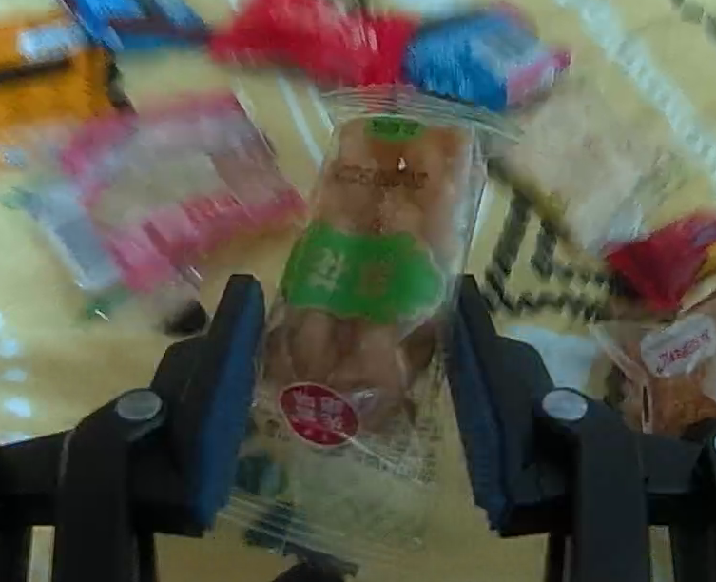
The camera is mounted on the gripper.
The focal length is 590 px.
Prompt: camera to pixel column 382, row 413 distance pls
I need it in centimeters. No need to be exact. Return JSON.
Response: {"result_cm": 10}

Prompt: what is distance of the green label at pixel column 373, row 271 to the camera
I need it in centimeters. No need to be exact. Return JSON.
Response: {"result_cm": 11}

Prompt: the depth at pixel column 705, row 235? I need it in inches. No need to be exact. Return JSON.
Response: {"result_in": 8}

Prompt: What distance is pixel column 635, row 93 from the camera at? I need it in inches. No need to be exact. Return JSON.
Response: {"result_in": 10}

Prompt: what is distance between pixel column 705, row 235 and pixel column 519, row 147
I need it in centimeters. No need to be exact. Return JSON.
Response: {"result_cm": 8}

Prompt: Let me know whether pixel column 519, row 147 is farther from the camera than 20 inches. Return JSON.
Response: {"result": false}

